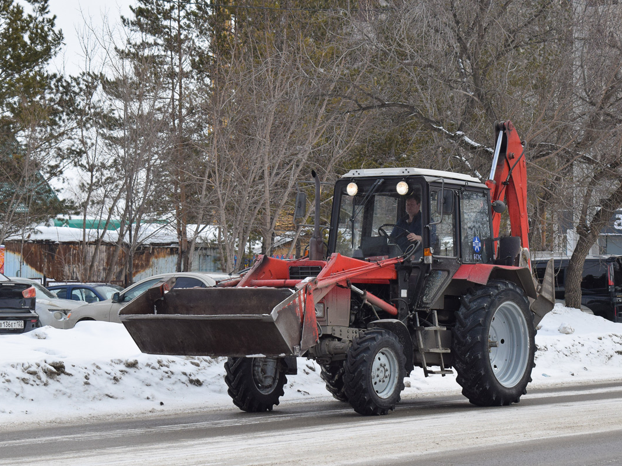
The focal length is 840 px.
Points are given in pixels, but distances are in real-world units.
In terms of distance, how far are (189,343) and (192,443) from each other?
159cm

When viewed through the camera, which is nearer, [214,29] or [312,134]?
[312,134]

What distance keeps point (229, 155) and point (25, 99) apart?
10607 mm

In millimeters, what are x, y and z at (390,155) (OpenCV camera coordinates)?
(2112, -2042, 22259)

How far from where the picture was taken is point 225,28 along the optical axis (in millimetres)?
25461

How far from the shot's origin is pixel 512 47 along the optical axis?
19.0 m

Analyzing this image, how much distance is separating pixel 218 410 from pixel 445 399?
3.02 m

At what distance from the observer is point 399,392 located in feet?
29.2

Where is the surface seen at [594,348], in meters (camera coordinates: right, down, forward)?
(5.43, 2.21, 16.09)

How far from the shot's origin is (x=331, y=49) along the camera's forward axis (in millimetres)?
21561

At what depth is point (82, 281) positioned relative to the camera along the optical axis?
31402 millimetres

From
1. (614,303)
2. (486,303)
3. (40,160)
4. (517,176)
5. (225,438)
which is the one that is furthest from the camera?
(40,160)

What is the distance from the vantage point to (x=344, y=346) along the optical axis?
8.88 metres

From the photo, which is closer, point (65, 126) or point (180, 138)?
point (180, 138)

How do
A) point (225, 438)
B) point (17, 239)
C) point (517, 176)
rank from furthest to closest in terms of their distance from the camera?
point (17, 239) → point (517, 176) → point (225, 438)

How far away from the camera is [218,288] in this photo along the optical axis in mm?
8831

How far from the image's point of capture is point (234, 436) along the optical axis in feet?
24.9

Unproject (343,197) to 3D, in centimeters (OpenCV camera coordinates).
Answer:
(40, -44, 1039)

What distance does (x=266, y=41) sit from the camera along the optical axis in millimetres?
22066

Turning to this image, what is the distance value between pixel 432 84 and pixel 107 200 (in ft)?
51.9

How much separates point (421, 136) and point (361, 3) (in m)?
3.61

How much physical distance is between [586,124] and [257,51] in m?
8.30
